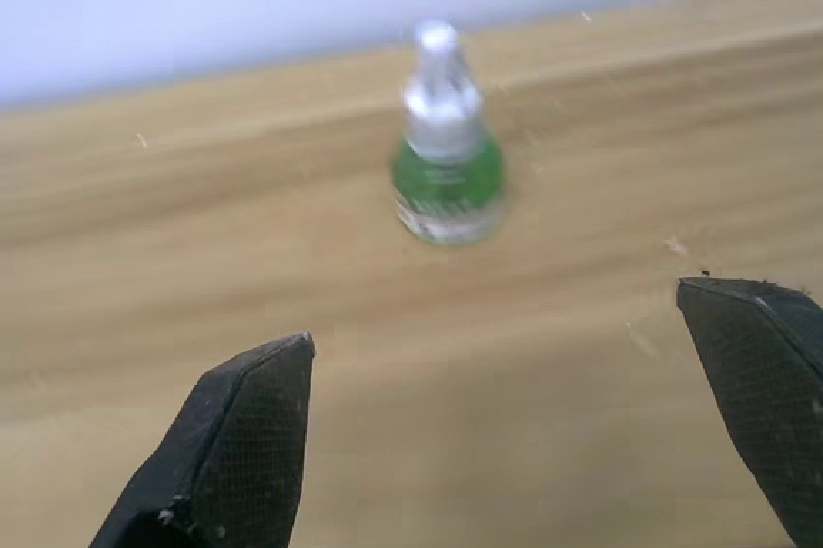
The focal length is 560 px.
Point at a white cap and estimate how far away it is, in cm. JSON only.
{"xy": [445, 133], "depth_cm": 18.5}
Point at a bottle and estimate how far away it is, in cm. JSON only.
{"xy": [445, 171], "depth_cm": 19.0}
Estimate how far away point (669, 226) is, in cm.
21.1
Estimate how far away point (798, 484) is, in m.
0.070
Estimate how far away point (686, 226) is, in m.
0.210
